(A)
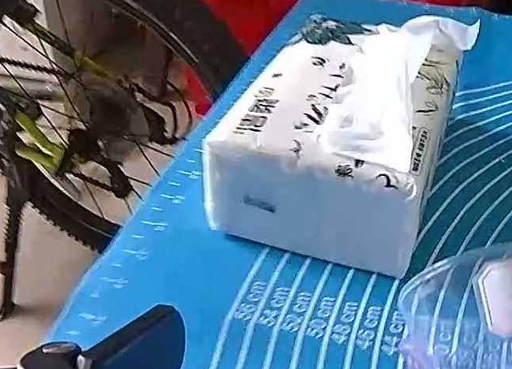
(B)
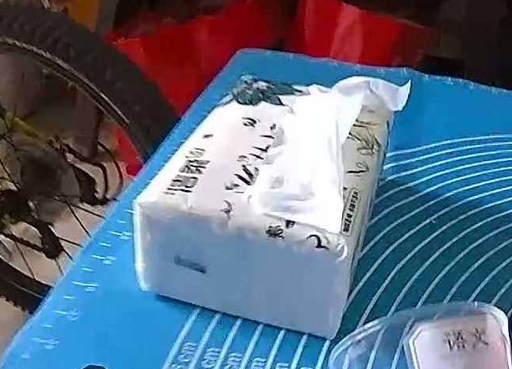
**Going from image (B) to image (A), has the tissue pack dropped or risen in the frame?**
Risen

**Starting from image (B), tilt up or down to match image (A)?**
Down

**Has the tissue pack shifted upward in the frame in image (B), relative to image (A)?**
No

